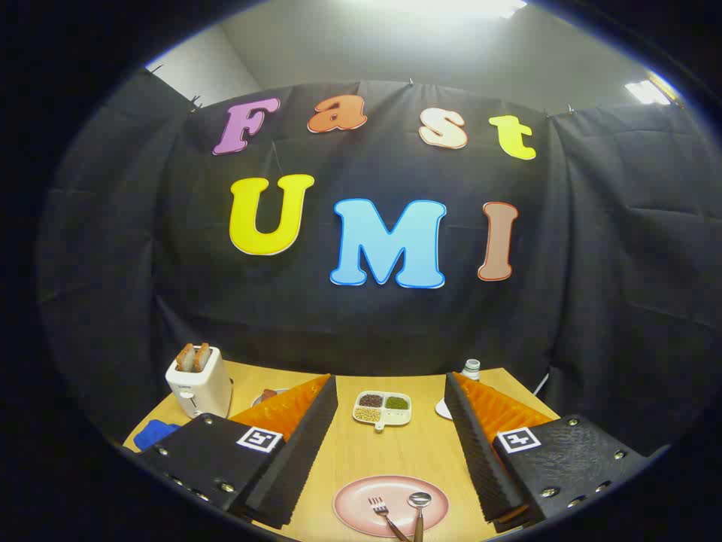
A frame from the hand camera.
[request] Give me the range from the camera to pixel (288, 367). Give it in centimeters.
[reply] 81.0 centimeters
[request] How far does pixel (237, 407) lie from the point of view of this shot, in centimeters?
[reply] 52.8 centimeters
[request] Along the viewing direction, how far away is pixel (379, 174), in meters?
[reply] 0.726 meters
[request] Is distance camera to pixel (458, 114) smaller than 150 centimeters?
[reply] Yep
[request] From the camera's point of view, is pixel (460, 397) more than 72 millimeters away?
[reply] Yep
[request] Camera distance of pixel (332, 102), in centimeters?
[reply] 69.6 centimeters
